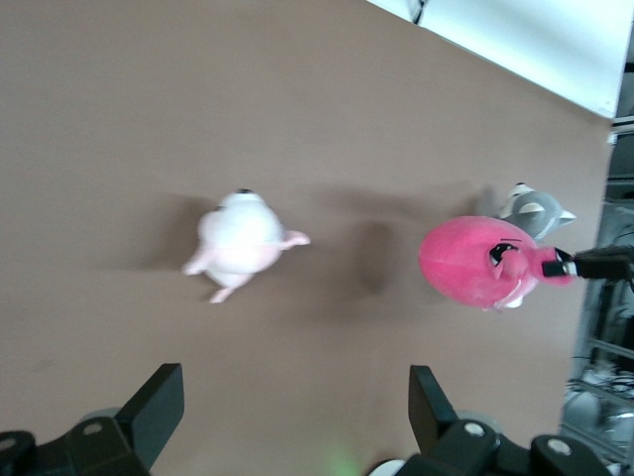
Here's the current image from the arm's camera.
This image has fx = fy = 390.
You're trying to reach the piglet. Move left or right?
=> Left.
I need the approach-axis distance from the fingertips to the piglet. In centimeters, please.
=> 31.9 cm.
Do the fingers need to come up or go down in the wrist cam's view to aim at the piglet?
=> Up.
